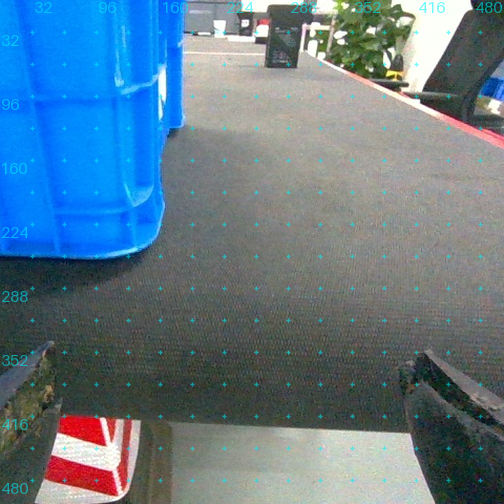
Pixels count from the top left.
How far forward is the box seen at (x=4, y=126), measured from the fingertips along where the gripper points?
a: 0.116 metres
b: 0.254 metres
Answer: a
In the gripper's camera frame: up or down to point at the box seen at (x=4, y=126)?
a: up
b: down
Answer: a
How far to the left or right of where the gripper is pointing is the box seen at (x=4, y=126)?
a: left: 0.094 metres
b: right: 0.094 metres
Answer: a
